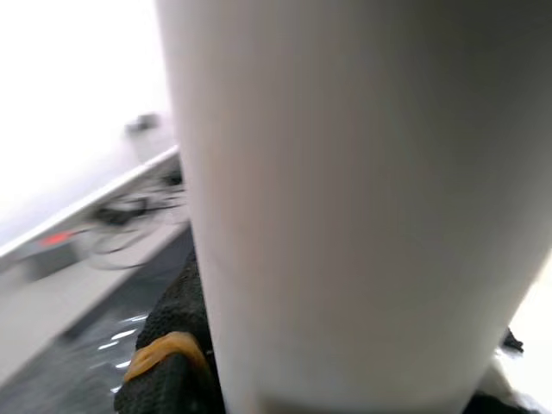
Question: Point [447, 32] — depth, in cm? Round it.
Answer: 4 cm.

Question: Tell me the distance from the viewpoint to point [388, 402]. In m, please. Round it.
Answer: 0.07 m.

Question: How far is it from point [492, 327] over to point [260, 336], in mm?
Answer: 42 mm.

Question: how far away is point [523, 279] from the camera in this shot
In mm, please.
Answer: 63 mm.

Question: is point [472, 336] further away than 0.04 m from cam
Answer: Yes.

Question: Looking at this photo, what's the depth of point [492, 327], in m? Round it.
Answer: 0.06 m.

